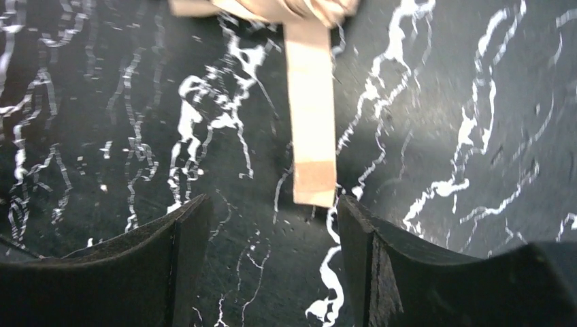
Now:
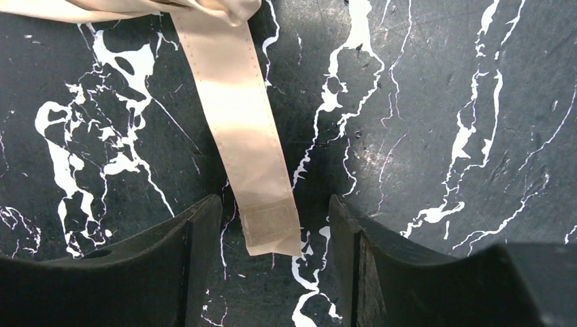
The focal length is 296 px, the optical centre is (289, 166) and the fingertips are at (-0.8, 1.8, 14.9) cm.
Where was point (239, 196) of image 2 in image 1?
[297, 152]
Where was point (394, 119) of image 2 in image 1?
[415, 108]
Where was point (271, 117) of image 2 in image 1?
[332, 96]
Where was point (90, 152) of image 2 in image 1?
[208, 111]
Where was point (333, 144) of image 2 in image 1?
[371, 123]
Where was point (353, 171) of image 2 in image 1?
[383, 144]
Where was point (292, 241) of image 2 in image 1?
[329, 196]
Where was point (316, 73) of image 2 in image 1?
[365, 72]
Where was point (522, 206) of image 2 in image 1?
[519, 190]
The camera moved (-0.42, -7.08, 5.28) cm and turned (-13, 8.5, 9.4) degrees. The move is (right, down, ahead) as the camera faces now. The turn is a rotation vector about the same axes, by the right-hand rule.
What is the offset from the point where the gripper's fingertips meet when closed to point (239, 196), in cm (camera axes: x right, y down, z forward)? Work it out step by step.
In image 1: (297, 152)
Lens distortion: small
Corrected for the turn = (297, 152) rotated by (13, -8.5, -9.4) degrees = (244, 85)
Parallax in y = 85 − 196 = -111 px
Pixels from centre = 85 − 166 = -81 px
Depth = (focal length × move down − pixels from centre × move ahead) / parallax = (296 × (-7.08) − (-81) × 5.28) / (-111) = (-2095.68 − (-427.68)) / (-111) = -1668 / (-111) = 15.0 cm
Right of the camera = (x − centre x) × depth / focal length = (239 − 289) × 15.0 / 296 = -2.5 cm
Down from the camera = (y − centre y) × depth / focal length = (196 − 166) × 15.0 / 296 = 1.5 cm
From the fingertips = (right, down, depth) − fingertips = (-2.5, 1.5, 15.0) − (-0.8, 1.8, 14.9) = (-1.7, -0.3, 0.1) cm
Would the fingertips close on that exact spot? yes
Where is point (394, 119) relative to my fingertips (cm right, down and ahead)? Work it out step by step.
In image 1: (415, 108)
Lens distortion: small
Corrected for the turn = (415, 108) rotated by (13, -8.5, -9.4) degrees = (357, 21)
Parallax in y = 21 − 119 = -98 px
Pixels from centre = 21 − 166 = -145 px
Depth = (focal length × move down − pixels from centre × move ahead) / parallax = (296 × (-7.08) − (-145) × 5.28) / (-98) = (-2095.68 − (-765.6)) / (-98) = -1330.08 / (-98) = 13.6 cm
Right of the camera = (x − centre x) × depth / focal length = (394 − 289) × 13.6 / 296 = 4.8 cm
Down from the camera = (y − centre y) × depth / focal length = (119 − 166) × 13.6 / 296 = -2.2 cm
From the fingertips = (right, down, depth) − fingertips = (4.8, -2.2, 13.6) − (-0.8, 1.8, 14.9) = (5.6, -4.0, -1.3) cm
Would the fingertips close on that exact spot? no
